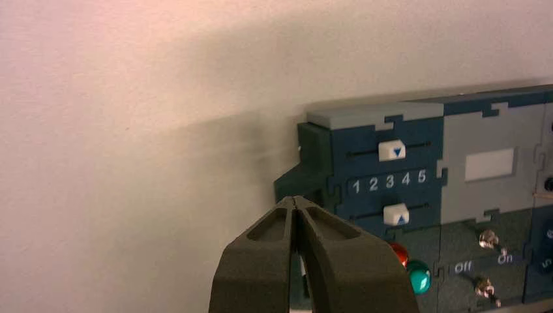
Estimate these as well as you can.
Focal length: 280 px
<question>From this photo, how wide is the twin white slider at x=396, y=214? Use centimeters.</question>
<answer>2.0cm</answer>
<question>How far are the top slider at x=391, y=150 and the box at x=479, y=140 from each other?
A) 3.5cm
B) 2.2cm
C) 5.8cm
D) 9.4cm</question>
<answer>D</answer>
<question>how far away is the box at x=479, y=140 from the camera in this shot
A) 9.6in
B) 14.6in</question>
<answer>A</answer>
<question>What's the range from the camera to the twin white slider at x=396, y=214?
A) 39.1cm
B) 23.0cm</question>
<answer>B</answer>
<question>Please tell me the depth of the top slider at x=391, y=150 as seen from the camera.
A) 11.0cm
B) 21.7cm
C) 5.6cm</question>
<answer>B</answer>
